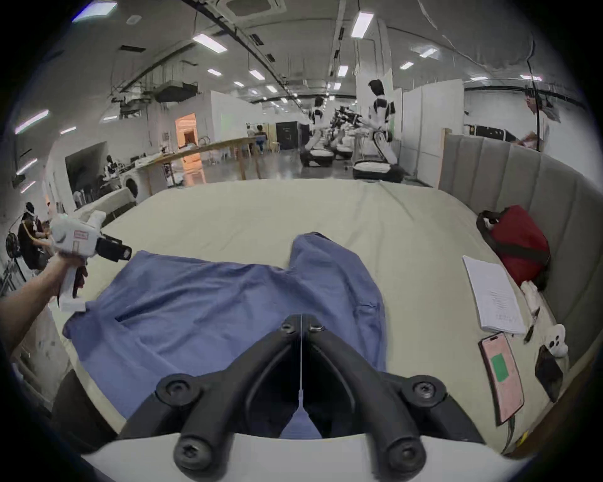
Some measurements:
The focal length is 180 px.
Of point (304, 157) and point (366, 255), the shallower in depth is point (366, 255).
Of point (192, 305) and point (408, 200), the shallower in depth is point (192, 305).
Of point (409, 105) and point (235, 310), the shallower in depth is point (235, 310).
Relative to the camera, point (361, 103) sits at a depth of 418.1 cm.
